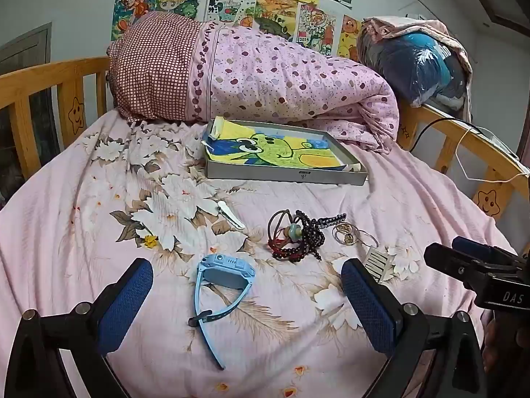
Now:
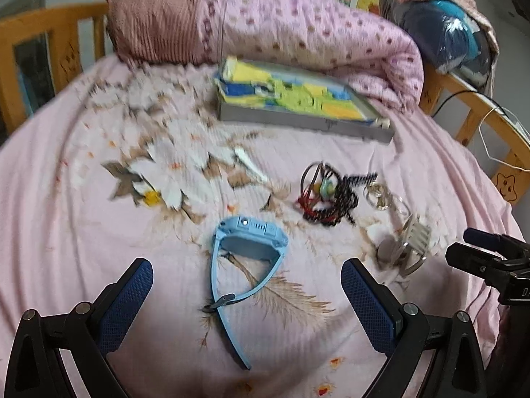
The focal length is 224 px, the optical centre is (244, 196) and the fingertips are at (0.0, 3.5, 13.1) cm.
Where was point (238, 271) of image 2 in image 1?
[217, 297]
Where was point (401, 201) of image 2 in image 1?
[370, 236]
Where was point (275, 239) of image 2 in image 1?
[243, 271]
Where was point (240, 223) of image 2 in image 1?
[216, 259]
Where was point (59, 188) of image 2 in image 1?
[74, 229]
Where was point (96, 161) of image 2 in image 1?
[104, 210]
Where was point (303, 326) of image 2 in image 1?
[269, 340]
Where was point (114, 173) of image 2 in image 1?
[119, 220]
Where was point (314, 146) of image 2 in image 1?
[288, 196]
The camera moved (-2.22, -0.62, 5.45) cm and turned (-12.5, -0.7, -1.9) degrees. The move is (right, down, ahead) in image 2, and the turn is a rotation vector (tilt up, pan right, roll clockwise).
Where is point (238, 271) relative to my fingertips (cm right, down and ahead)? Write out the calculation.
In image 1: (217, 297)
Lens distortion: too large to triangulate
Depth by eye ≈ 16.8 cm
Right of the camera ≈ -0.5 cm
Down from the camera ≈ 5.9 cm
From the fingertips = (right, down, depth) - fingertips = (-0.5, 5.9, 16.8) - (0.0, 3.5, 13.1) = (-0.5, 2.4, 3.7) cm
Between the fingers? no
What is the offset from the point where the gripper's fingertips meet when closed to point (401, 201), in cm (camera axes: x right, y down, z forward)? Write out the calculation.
In image 1: (370, 236)
Lens distortion: too large to triangulate
Depth by eye ≈ 26.4 cm
Right of the camera ≈ 22.5 cm
Down from the camera ≈ 0.8 cm
From the fingertips = (right, down, depth) - fingertips = (22.5, 0.8, 26.4) - (0.0, 3.5, 13.1) = (22.5, -2.7, 13.3) cm
Between the fingers? no
